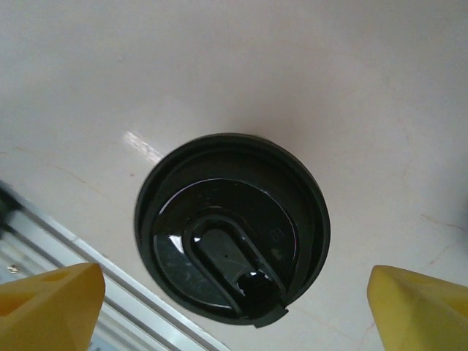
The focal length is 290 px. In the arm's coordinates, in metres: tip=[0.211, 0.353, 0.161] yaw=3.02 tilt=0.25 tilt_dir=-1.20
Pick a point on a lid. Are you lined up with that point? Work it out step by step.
Lid: pixel (232, 222)
Going straight down, the gripper lands at: (242, 248)
Offset right in the picture ≈ -0.003 m
Offset up in the picture ≈ 0.012 m
Picture right, in the arm's axes = (cos(yaw), sin(yaw)) = (cos(3.02), sin(3.02)) = (-0.993, 0.121)
Picture up, in the arm's axes = (-sin(yaw), cos(yaw)) = (-0.121, -0.993)
Move = offset right * picture right + offset up * picture up = -0.003 * (-0.993, 0.121) + 0.012 * (-0.121, -0.993) = (0.002, -0.012) m
Target = tip + move = (0.211, 0.353) + (0.002, -0.012) = (0.213, 0.341) m
Distance to move = sqrt(0.002^2 + (-0.012)^2) = 0.012 m
Lined up (within 0.02 m)? 0.012 < 0.02, so yes
